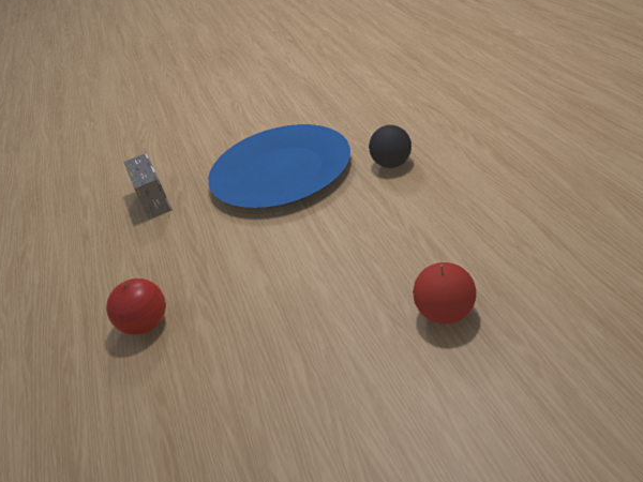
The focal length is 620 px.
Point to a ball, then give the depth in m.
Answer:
(390, 146), 0.936 m

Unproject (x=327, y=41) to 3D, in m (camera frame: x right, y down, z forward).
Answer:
(0.014, -0.458, 1.426)

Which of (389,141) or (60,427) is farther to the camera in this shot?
(389,141)

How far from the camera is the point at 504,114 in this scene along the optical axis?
3.401ft

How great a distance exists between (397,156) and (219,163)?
12.40 inches

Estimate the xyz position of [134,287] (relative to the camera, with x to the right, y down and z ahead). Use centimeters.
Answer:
(-23.3, 5.8, 77.9)

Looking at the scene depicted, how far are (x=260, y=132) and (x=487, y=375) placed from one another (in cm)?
64.0

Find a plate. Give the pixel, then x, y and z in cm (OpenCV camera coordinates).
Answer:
[279, 165], at (-7.1, -12.7, 104.9)

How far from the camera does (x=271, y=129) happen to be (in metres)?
1.119

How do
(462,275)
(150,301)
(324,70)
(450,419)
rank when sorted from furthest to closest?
(324,70) > (150,301) > (462,275) > (450,419)

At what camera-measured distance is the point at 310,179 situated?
0.998 meters

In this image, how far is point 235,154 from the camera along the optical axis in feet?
3.563

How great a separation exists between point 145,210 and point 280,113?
1.145ft

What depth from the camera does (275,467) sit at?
622 millimetres

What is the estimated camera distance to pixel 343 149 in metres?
1.022

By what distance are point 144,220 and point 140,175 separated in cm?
7.3

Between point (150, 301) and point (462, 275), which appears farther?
point (150, 301)

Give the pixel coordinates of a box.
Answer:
[147,185]

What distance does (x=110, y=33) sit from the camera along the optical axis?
1786mm

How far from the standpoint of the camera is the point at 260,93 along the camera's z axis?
1286 millimetres
